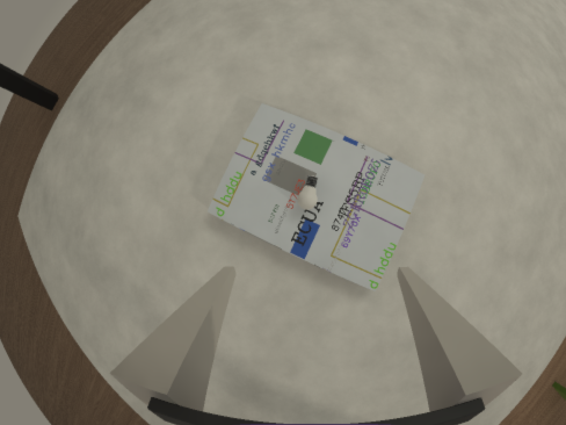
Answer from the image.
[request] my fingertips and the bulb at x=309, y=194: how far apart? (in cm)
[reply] 11.7 cm away.
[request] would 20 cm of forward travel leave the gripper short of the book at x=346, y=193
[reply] no
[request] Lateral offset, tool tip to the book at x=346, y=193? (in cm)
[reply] That's 3.2 cm right.
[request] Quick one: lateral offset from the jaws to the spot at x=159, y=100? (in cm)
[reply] Should be 24.3 cm left.
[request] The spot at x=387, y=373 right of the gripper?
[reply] yes
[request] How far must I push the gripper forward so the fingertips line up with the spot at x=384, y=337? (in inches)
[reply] Around 2.4 in to go.
